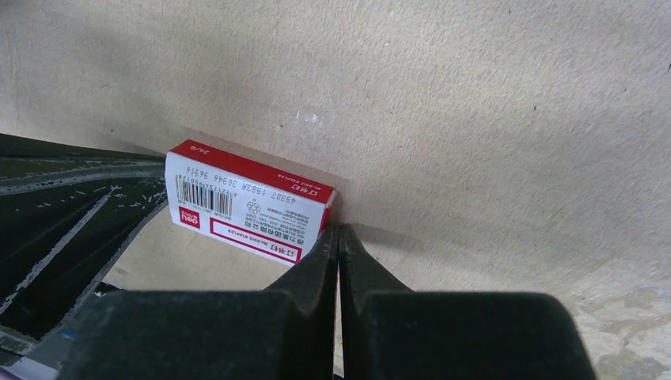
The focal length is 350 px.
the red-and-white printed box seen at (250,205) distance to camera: 140 millimeters
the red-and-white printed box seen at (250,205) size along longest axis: 69 millimeters
